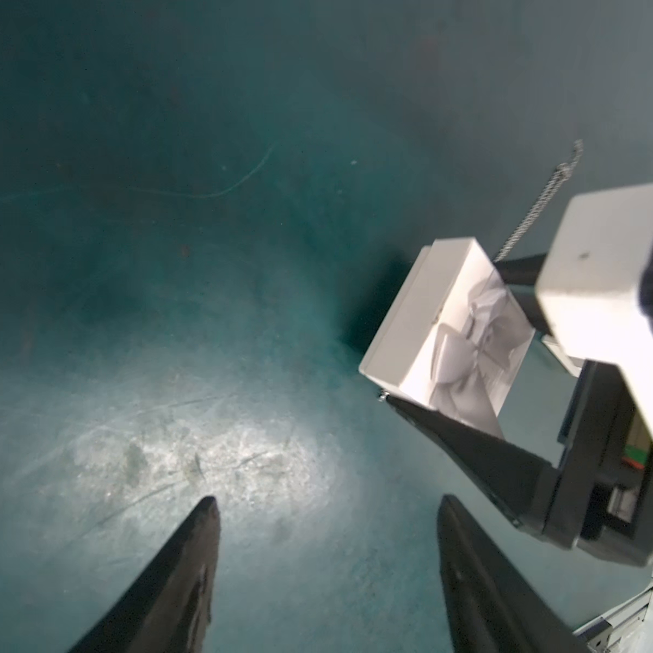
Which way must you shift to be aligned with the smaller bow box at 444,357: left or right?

right

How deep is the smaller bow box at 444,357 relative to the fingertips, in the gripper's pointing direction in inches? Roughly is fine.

3 inches

